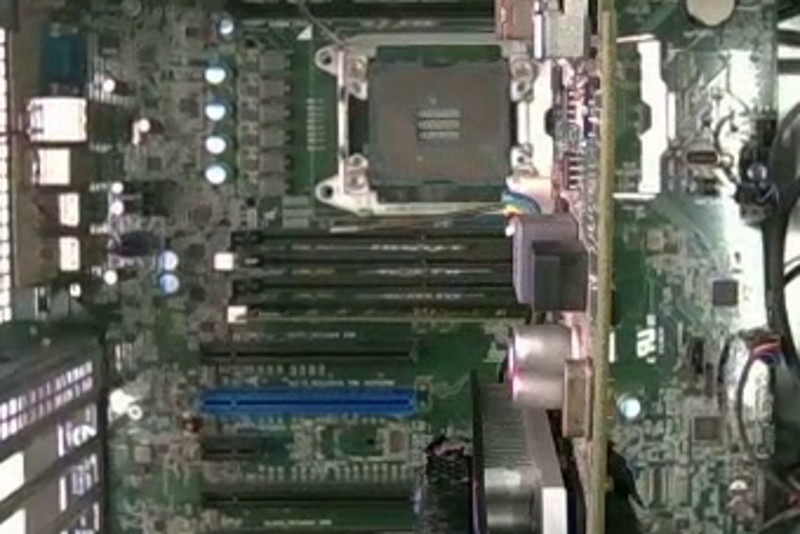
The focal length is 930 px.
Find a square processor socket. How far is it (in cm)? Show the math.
Location: (441, 116)
Opposite edges: (370, 123), (511, 123)
Apparent span = 511 - 370 = 141 px
Physical span ≈ 5.9 cm
Depth = focal length · physical span / apparent span = 930 · 5.9 / 141 = 38.9 cm
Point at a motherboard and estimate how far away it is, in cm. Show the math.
Location: (321, 147)
Opposite edges: (40, 259), (760, 210)
Apparent span = √((760 - 40)² + (259 - 210)²) = 722 px
Physical span ≈ 29.8 cm
Depth = focal length · physical span / apparent span = 930 · 29.8 / 722 = 38.4 cm
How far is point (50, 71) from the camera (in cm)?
37.5
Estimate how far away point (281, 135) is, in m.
0.39
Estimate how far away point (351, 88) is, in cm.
38.6
